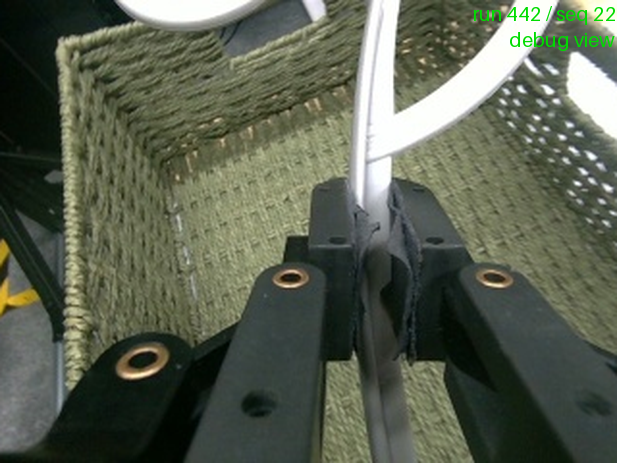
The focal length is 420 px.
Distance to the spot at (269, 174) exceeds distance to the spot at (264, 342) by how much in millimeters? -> 264
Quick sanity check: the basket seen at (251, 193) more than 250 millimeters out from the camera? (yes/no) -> Yes
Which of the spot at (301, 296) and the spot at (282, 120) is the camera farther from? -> spot at (282, 120)
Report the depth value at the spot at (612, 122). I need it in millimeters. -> 288
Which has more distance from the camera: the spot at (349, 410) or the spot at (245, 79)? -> spot at (245, 79)
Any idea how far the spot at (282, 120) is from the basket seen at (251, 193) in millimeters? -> 73
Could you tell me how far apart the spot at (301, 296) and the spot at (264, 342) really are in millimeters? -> 13
